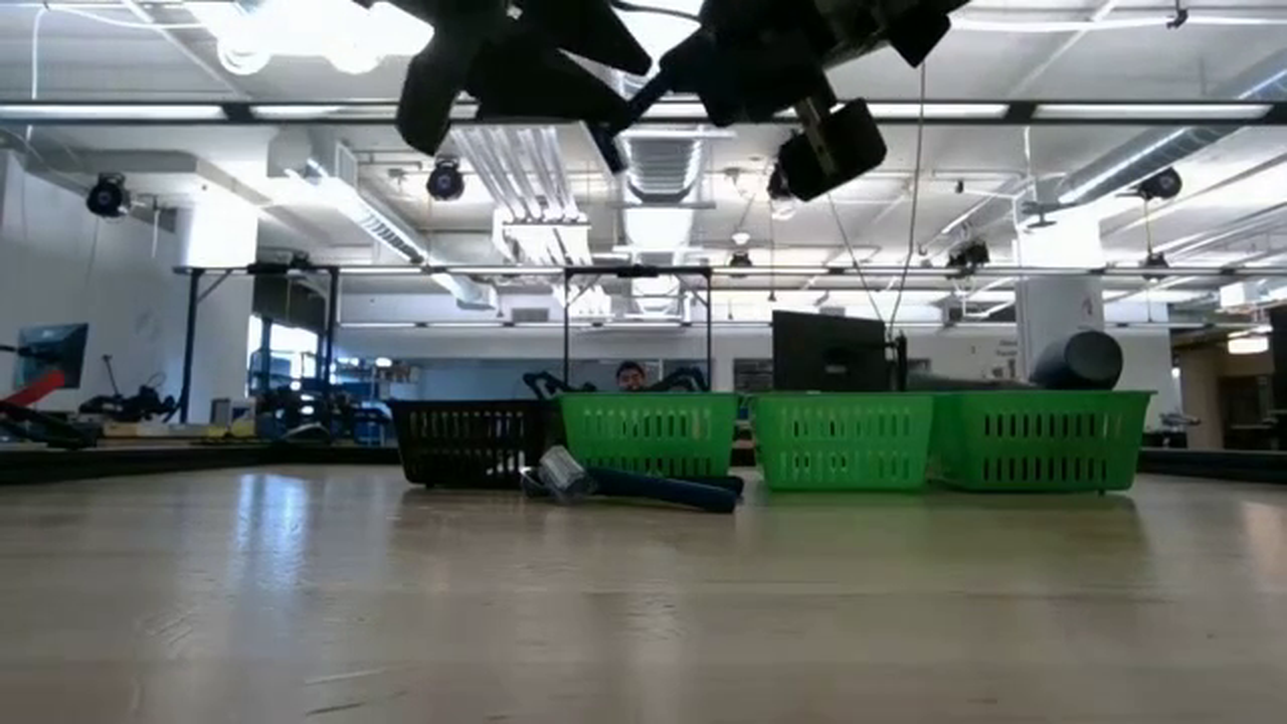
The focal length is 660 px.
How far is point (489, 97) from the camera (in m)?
0.315
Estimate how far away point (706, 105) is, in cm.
44.4
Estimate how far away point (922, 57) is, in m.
0.439
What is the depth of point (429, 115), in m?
0.284
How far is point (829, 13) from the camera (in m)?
0.363
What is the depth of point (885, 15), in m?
0.398
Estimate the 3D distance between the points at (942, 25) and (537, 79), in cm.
27.0
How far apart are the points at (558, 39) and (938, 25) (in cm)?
24.4
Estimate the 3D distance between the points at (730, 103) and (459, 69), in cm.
22.1
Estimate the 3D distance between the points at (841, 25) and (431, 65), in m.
0.232
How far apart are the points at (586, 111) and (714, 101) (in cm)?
13.2
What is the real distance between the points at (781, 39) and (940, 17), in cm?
14.7
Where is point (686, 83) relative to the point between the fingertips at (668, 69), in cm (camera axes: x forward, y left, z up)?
0.5, -1.0, -0.5
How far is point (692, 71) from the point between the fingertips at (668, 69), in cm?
1.3
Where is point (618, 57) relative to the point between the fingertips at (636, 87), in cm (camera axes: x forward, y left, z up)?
1.0, 1.0, 2.1
